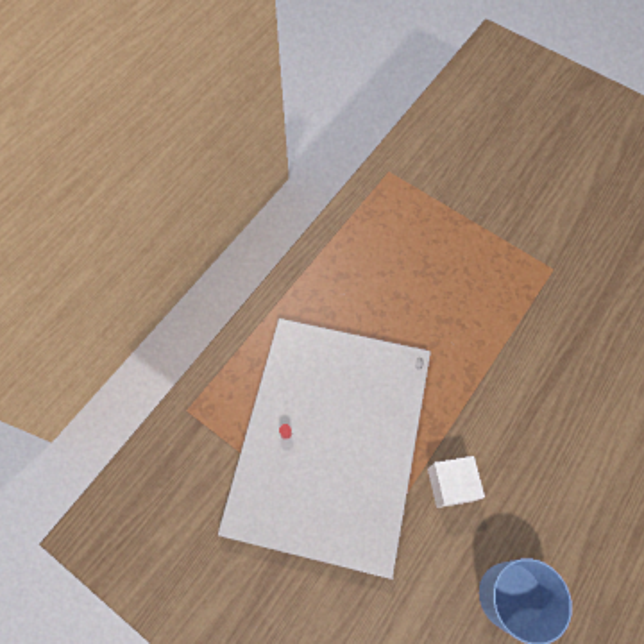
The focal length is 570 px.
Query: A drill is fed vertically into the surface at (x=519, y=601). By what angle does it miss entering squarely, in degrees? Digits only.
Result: 0
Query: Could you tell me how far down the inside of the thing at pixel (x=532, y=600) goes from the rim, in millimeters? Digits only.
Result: 47
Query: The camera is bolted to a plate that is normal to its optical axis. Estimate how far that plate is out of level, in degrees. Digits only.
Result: 22
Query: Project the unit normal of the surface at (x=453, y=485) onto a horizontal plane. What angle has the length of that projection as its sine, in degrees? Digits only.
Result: 0
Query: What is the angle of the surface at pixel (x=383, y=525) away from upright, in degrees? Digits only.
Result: 90
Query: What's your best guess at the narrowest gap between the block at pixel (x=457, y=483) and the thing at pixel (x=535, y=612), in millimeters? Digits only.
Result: 51
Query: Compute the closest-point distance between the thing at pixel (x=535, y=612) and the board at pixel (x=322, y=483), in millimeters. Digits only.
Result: 72
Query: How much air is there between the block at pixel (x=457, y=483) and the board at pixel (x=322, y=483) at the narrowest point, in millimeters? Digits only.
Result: 17
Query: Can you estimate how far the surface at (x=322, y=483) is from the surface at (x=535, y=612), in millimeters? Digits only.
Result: 199
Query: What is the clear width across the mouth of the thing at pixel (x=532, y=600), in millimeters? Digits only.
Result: 55
